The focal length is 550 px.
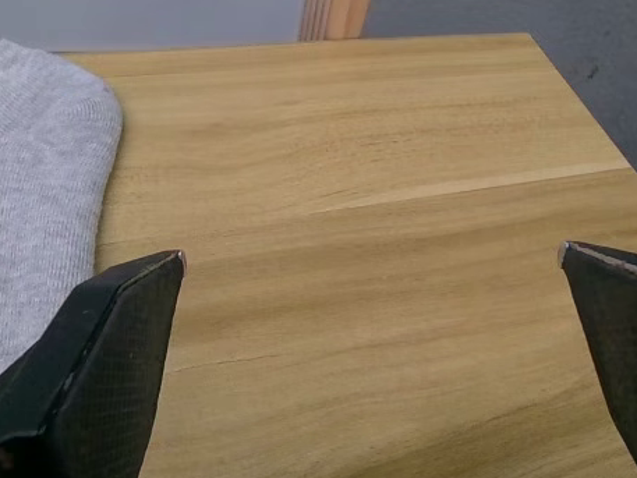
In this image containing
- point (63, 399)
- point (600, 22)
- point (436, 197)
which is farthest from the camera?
point (600, 22)

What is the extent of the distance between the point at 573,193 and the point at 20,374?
194mm

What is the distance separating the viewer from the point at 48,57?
196 millimetres

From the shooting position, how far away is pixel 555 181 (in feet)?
0.67

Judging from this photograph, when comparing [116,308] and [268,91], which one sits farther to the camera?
[268,91]

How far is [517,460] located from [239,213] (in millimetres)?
104

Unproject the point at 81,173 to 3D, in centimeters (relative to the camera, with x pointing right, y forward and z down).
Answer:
(-7.5, 17.2, -2.1)

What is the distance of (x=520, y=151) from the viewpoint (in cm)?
21.1

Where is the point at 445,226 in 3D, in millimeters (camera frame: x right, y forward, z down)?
(42, 181, -4)

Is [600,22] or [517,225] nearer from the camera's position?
[517,225]

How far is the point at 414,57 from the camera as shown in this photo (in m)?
0.23

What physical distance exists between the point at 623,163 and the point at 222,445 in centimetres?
19.2

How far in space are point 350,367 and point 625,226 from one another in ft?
0.41

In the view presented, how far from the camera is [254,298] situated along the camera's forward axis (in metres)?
0.15

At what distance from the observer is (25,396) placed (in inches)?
2.45

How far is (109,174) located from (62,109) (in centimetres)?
3.6

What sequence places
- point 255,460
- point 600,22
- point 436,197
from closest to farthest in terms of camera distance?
point 255,460, point 436,197, point 600,22

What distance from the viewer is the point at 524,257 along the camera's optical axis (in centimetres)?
18.0

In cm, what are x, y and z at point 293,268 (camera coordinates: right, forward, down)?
(-0.7, 16.2, 0.8)

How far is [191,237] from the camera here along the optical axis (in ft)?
0.53

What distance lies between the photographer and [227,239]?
0.539 ft

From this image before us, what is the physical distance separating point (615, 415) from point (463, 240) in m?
0.09

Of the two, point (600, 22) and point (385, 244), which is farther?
point (600, 22)
